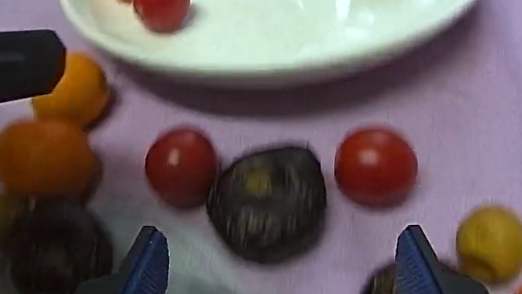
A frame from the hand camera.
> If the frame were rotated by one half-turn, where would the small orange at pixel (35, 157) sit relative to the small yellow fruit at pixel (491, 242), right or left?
Right.
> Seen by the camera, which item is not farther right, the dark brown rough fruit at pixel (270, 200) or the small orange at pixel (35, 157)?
The small orange.
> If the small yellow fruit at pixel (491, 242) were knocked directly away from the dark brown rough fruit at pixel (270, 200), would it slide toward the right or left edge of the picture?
Right.
